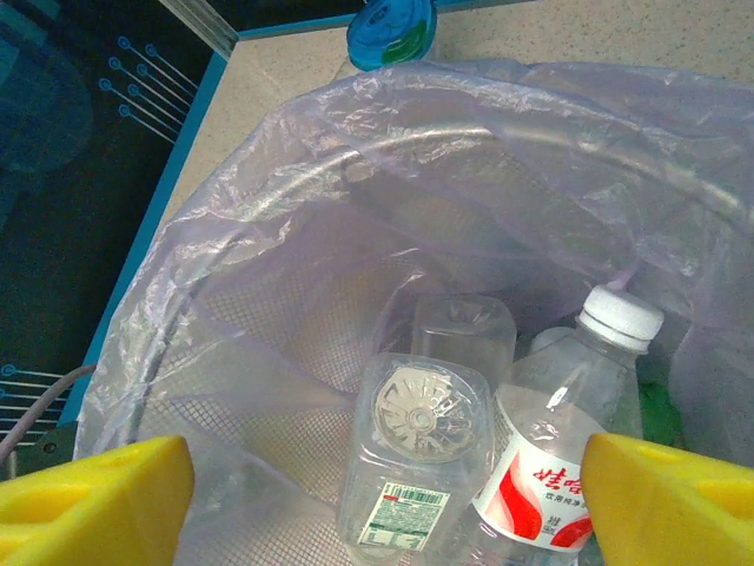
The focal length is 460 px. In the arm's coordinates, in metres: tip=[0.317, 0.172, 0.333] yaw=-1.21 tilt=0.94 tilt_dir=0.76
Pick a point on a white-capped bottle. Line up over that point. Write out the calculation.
White-capped bottle: pixel (566, 454)
Going straight down, the gripper lands at: (529, 464)
Gap right in the image ≈ 0.015 m
Gap up in the image ≈ 0.004 m
Image right, in the arm's axes = (cos(yaw), sin(yaw)) = (cos(-1.21), sin(-1.21)) = (0.353, -0.936)
Image up, in the arm's axes = (-sin(yaw), cos(yaw)) = (0.936, 0.353)
Move = gap right × image right + gap up × image up = 0.015 × (0.353, -0.936) + 0.004 × (0.936, 0.353) = (0.009, -0.013) m
Target = tip + move = (0.317, 0.172) + (0.009, -0.013) = (0.326, 0.159) m
Distance to move = √(0.009² + (-0.013)²) = 0.016 m
Lined up already (within 0.02 m)? 0.016 < 0.02, so yes
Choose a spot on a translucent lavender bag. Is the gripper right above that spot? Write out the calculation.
Translucent lavender bag: pixel (236, 236)
Going straight down, the gripper lands at: (529, 464)
Gap right in the image ≈ -0.092 m
Gap up in the image ≈ 0.093 m
Image right, in the arm's axes = (cos(yaw), sin(yaw)) = (cos(-1.21), sin(-1.21)) = (0.353, -0.936)
Image up, in the arm's axes = (-sin(yaw), cos(yaw)) = (0.936, 0.353)
Move = gap right × image right + gap up × image up = -0.092 × (0.353, -0.936) + 0.093 × (0.936, 0.353) = (0.055, 0.119) m
Target = tip + move = (0.317, 0.172) + (0.055, 0.119) = (0.372, 0.291) m
Distance to move = √(0.055² + 0.119²) = 0.131 m
Lined up (within 0.02 m)? 0.131 ≥ 0.02, so no
